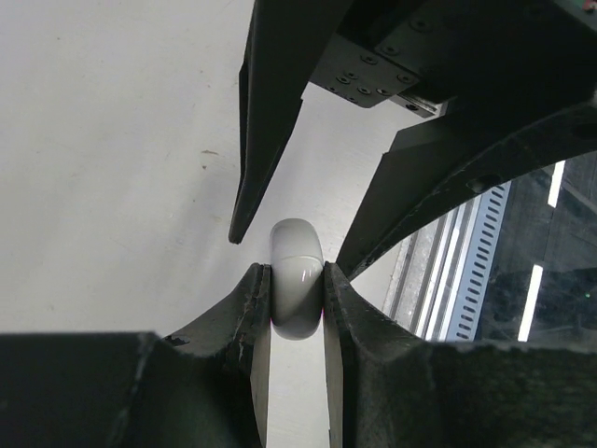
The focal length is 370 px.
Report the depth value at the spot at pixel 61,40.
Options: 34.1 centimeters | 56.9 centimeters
34.1 centimeters

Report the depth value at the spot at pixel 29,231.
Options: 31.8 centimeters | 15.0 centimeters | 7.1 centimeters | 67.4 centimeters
31.8 centimeters

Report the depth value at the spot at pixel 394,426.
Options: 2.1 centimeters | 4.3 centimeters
4.3 centimeters

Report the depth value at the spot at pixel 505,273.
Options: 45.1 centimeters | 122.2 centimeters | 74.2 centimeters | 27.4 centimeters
45.1 centimeters

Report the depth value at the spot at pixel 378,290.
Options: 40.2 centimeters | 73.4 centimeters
40.2 centimeters

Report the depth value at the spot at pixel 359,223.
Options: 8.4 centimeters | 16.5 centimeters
16.5 centimeters

